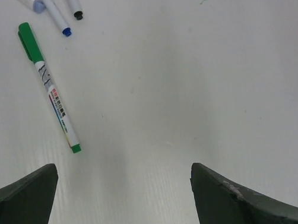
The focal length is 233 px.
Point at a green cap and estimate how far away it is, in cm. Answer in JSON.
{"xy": [30, 41], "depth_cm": 23.4}
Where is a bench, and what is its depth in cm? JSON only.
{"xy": [182, 86], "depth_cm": 25.9}
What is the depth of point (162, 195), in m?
0.252
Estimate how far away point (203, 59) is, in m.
0.264
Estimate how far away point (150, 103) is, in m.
0.254
